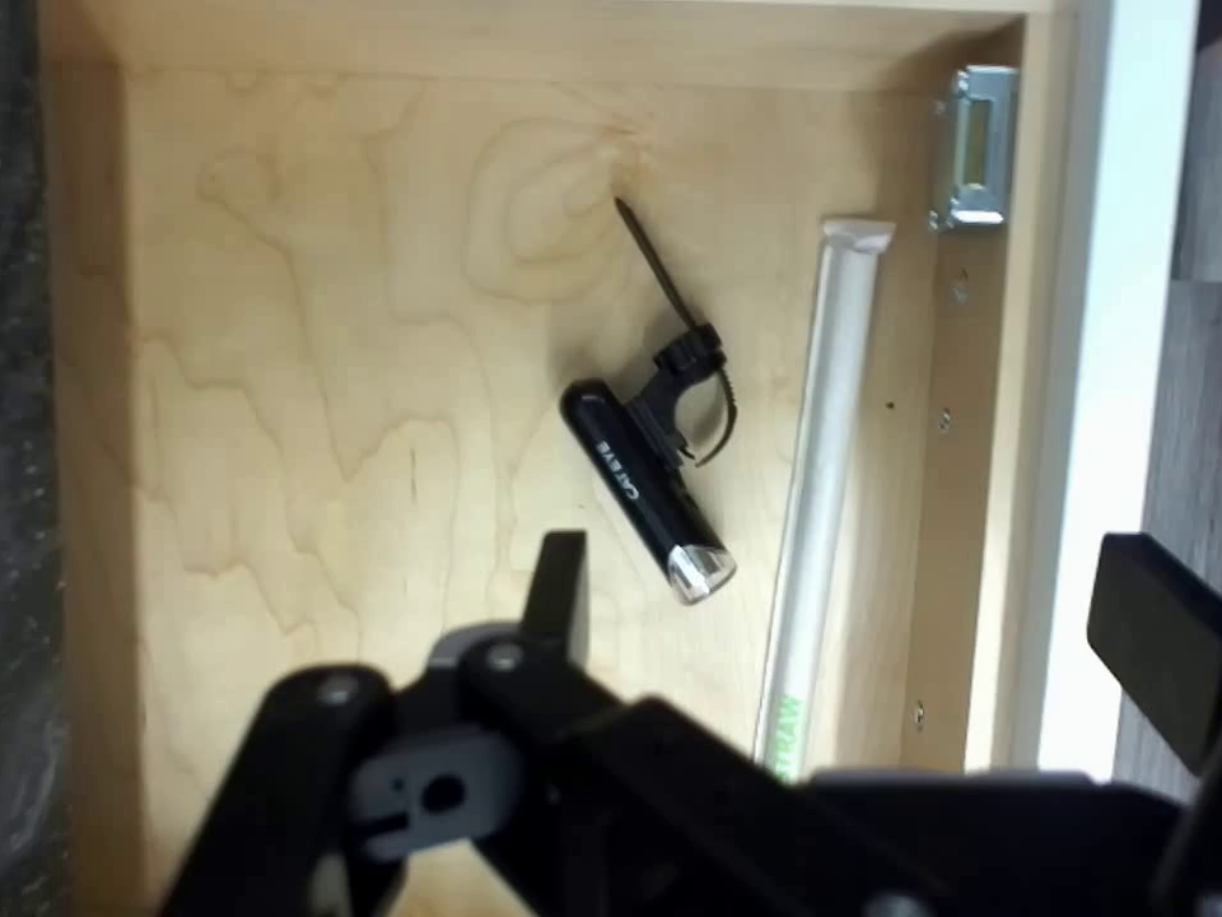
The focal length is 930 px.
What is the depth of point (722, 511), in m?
0.348
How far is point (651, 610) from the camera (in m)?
0.356
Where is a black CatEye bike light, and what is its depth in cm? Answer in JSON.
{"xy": [628, 434], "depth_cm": 31.4}
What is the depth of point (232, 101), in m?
0.346
